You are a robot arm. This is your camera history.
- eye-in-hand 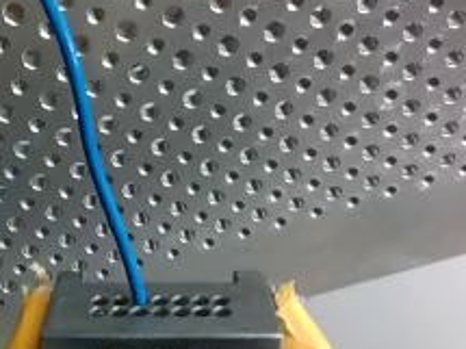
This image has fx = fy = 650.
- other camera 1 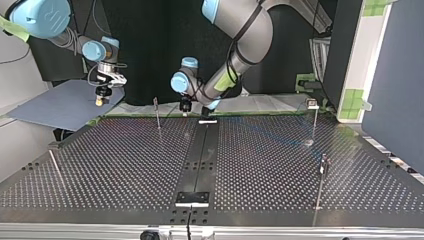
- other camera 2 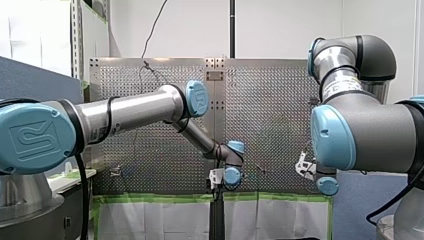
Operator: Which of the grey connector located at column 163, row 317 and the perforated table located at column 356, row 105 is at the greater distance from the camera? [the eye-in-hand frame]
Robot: The perforated table
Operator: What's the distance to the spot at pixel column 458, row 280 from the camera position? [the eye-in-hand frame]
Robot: 16.8 in
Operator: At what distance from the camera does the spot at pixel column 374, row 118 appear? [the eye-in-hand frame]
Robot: 13.1 in
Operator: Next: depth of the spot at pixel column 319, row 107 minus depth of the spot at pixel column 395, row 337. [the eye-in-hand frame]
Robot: -5.2 in
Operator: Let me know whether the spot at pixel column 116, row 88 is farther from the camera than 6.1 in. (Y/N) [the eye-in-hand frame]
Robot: Y
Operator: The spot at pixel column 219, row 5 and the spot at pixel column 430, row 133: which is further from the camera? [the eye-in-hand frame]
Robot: The spot at pixel column 430, row 133
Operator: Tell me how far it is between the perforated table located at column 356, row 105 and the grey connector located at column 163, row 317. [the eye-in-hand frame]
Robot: 9.0 in
